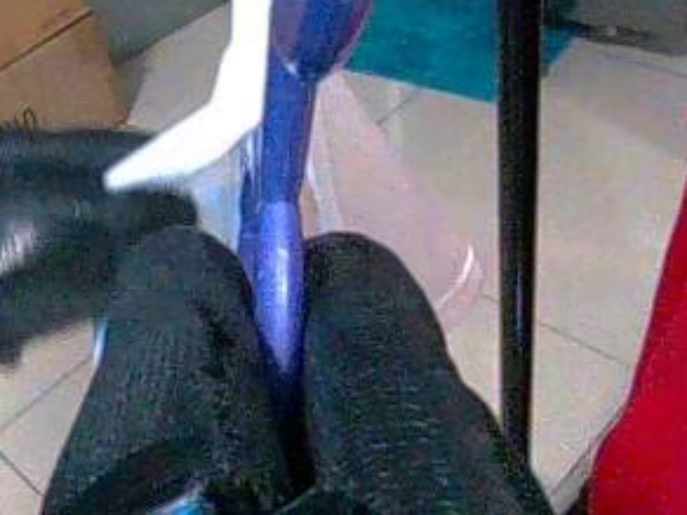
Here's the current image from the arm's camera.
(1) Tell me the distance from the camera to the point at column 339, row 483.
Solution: 6.4 centimetres
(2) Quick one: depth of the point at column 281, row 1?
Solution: 7.1 centimetres
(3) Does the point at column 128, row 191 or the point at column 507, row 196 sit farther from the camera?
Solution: the point at column 507, row 196
